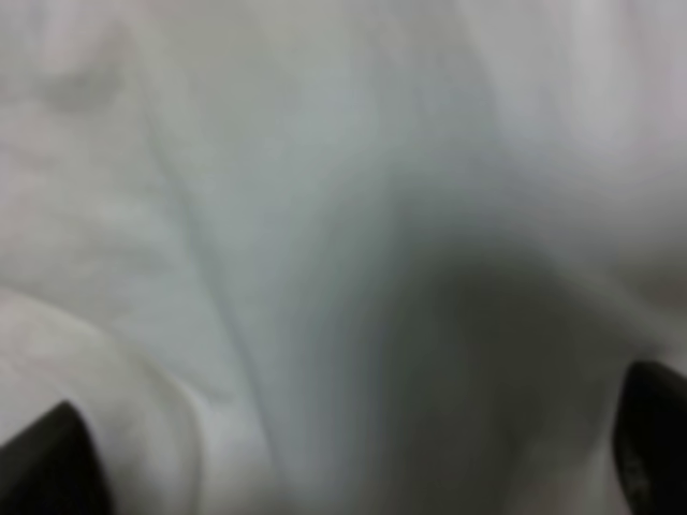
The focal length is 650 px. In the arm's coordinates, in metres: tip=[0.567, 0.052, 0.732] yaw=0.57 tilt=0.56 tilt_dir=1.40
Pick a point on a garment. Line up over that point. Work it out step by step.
Garment: at (341, 254)
Spot straight below the gripper: (368, 420)
Offset right in the picture ≈ -0.006 m
Offset up in the picture ≈ 0.031 m
Picture right, in the arm's axes = (cos(yaw), sin(yaw)) = (cos(0.57), sin(0.57)) = (0.842, 0.540)
Picture up, in the arm's axes = (-sin(yaw), cos(yaw)) = (-0.540, 0.842)
Move = offset right × picture right + offset up × picture up = -0.006 × (0.842, 0.540) + 0.031 × (-0.540, 0.842) = (-0.022, 0.023) m
New position = tip + move = (0.567, 0.052) + (-0.022, 0.023) = (0.545, 0.075) m
Length of the move = √((-0.022)² + 0.023²) = 0.032 m
Lined up before the move (within 0.02 m)? 0.032 ≥ 0.02, so no
